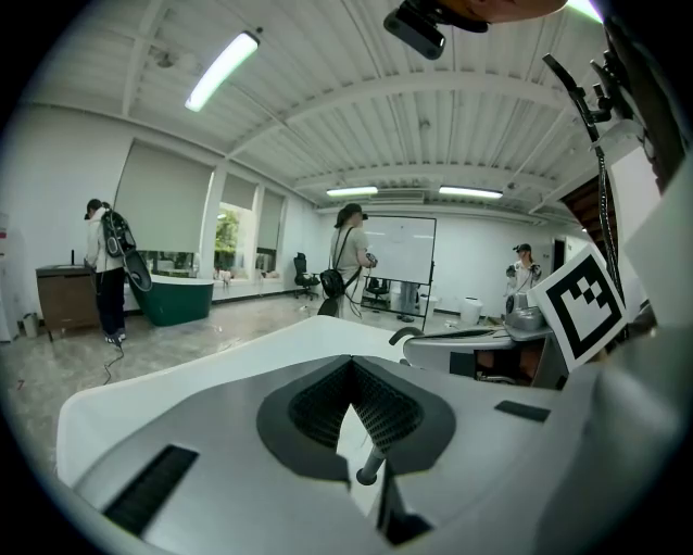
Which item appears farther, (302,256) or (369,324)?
(302,256)

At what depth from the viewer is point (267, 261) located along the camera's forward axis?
3739 millimetres

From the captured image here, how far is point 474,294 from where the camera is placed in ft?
10.895

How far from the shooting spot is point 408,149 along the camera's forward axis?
6.792ft

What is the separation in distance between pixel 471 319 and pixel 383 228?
2.783 m

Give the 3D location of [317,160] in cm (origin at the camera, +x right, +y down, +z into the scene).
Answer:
(-54.5, -219.9, 266.0)

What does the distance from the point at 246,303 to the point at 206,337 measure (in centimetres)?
143.9

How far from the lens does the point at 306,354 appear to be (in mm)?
952

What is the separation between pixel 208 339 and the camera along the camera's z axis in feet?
5.025

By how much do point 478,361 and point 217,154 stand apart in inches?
149.72

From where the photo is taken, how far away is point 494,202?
285.8 cm

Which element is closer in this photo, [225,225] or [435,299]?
[225,225]

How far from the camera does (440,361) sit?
0.373ft

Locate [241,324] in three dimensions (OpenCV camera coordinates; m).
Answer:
(-1.528, 0.684, 2.120)

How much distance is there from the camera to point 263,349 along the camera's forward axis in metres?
0.735

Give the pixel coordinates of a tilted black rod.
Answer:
(368, 467)

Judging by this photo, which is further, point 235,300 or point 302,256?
point 302,256

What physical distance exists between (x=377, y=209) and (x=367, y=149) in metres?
1.689
